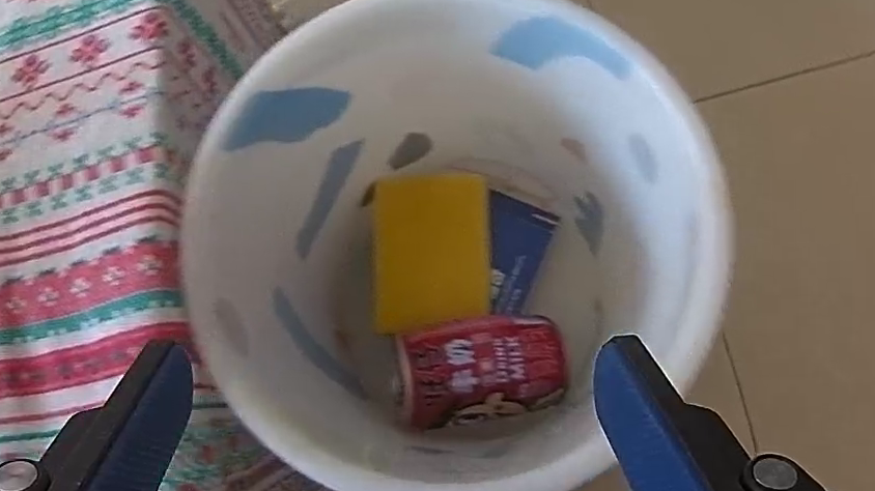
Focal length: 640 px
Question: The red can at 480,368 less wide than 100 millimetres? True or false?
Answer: True.

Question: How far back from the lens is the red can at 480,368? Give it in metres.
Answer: 0.29

